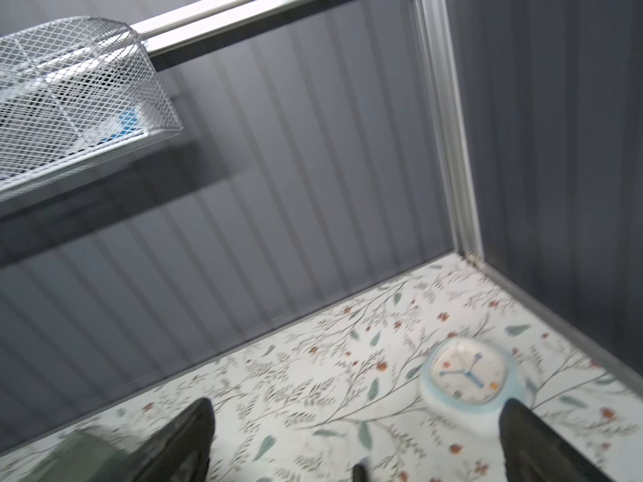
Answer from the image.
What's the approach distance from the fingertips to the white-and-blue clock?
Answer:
150 millimeters
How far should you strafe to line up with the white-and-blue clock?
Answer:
right by 122 millimeters
